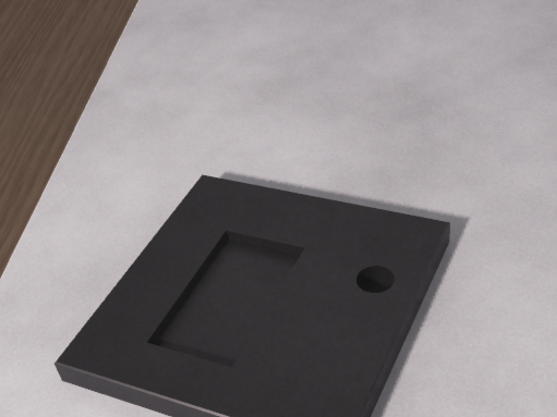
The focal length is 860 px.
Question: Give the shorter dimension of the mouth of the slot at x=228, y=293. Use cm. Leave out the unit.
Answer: 3

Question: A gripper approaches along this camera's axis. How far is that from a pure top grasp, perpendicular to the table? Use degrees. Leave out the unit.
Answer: 50

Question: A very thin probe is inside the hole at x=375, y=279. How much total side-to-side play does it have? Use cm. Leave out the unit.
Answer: 1

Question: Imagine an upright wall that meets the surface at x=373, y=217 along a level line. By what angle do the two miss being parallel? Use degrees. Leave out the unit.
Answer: 90

